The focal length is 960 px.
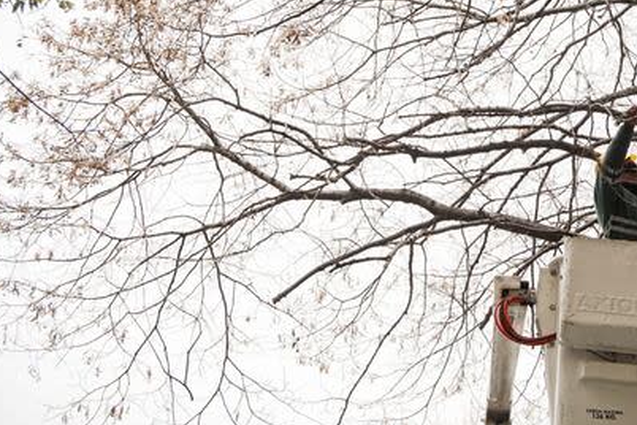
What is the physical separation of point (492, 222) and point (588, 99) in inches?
42.3

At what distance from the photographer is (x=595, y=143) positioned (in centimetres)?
599

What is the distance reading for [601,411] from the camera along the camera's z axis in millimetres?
3385

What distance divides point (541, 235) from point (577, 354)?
2.55 meters

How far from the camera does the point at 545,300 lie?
11.5 ft

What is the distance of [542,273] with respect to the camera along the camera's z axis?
11.6 feet

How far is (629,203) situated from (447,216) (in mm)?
2061

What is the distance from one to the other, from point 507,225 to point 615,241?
2536 mm

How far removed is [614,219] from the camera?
4282 millimetres

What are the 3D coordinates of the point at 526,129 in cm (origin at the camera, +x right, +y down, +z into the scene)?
(139, -56, 630)

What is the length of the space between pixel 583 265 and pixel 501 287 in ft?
1.91

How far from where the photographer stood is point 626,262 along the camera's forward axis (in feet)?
10.8

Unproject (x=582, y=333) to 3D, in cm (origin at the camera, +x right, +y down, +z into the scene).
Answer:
(92, 43, 330)

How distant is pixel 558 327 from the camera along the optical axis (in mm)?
3357

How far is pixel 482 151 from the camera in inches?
254

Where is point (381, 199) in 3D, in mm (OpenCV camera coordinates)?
(424, -91, 6449)

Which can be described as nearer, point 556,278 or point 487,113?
point 556,278

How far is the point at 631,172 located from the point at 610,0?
2.31 m

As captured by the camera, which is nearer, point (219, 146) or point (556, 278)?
point (556, 278)

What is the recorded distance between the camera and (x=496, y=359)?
12.6 ft
